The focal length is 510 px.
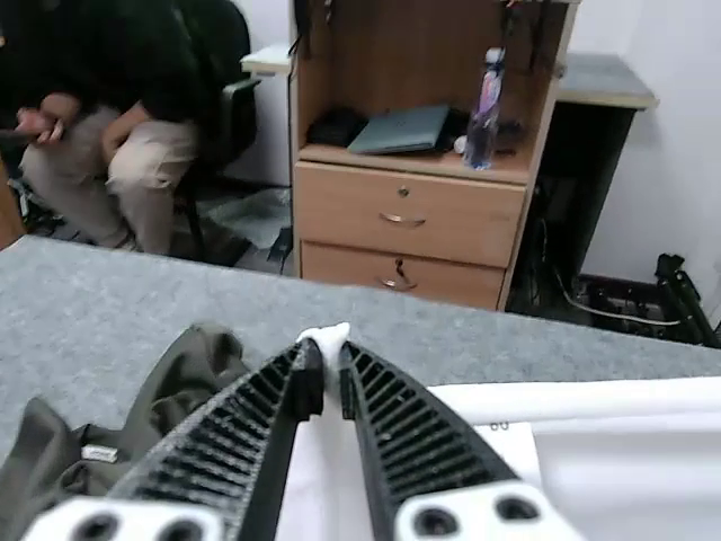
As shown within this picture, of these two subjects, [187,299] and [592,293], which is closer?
[187,299]

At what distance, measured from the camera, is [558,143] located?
4.237ft

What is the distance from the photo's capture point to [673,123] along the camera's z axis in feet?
4.154

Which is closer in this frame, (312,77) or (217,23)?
(312,77)

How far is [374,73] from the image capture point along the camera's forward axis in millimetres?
1122

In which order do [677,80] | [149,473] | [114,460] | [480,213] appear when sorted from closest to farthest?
[149,473] < [114,460] < [480,213] < [677,80]

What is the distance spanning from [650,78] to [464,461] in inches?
57.00

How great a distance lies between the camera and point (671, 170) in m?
1.314

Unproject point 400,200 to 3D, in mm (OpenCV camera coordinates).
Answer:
(104, -124, 992)

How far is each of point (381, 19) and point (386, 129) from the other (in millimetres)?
229

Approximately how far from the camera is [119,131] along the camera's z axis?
129.5cm

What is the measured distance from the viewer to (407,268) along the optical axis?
1072 millimetres

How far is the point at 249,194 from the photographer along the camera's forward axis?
198.8cm

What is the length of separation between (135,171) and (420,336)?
1039 millimetres

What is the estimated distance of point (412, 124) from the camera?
41.65 inches

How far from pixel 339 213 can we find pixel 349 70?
33.5 cm

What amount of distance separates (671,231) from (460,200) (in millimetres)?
783

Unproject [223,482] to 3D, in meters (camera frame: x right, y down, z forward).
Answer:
(-0.020, 0.035, 0.083)

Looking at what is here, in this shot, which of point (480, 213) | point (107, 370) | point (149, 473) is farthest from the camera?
point (480, 213)

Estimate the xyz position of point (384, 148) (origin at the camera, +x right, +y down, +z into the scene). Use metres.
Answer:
(0.073, -0.223, 0.985)

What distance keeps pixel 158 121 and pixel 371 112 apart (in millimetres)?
547

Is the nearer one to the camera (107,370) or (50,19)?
(107,370)

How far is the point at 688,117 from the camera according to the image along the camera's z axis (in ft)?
4.095
